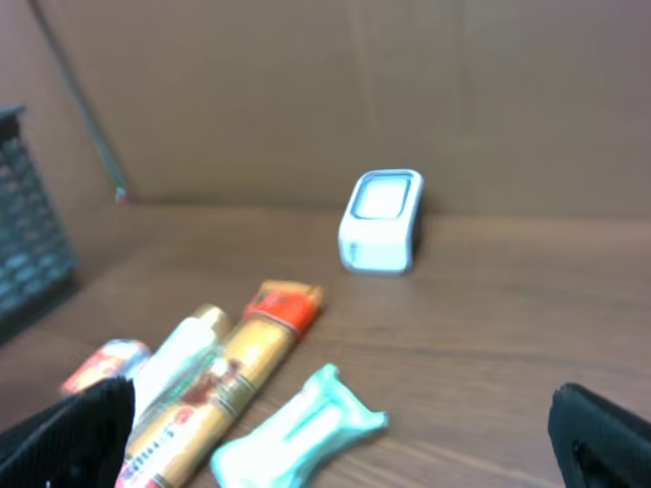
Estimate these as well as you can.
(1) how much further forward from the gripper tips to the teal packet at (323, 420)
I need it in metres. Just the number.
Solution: 0.18
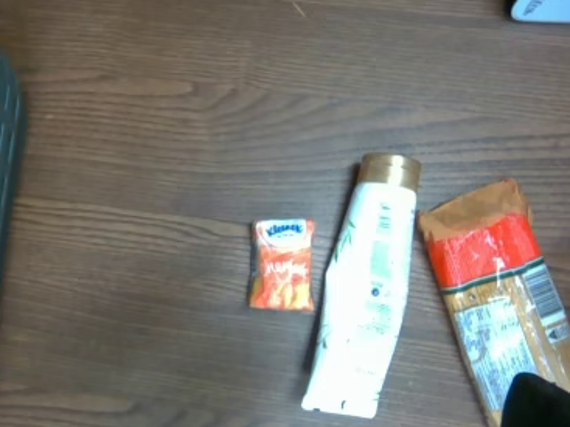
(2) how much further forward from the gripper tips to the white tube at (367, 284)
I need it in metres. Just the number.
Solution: 0.26
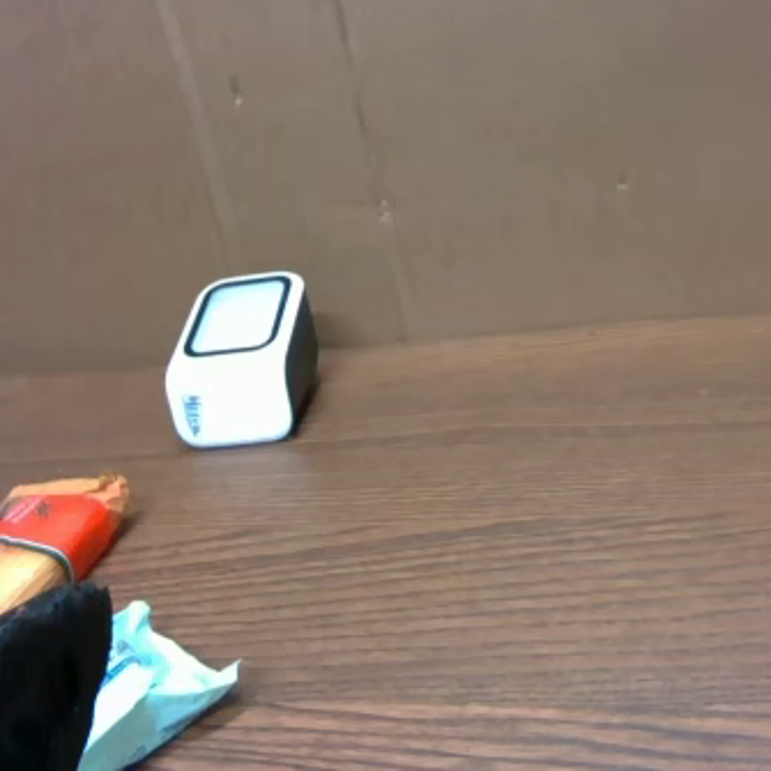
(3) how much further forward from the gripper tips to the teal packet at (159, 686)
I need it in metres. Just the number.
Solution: 0.15
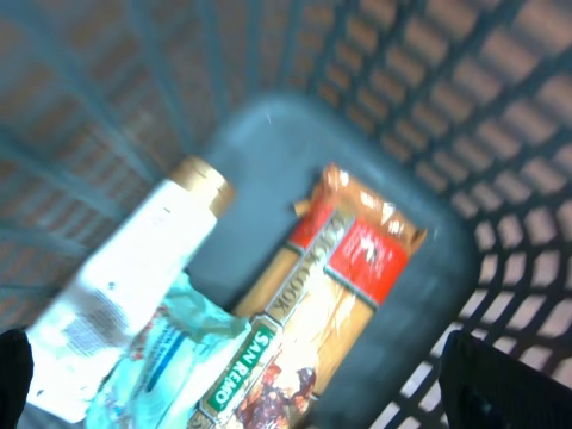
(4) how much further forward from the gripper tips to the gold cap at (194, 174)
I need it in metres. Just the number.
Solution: 0.21
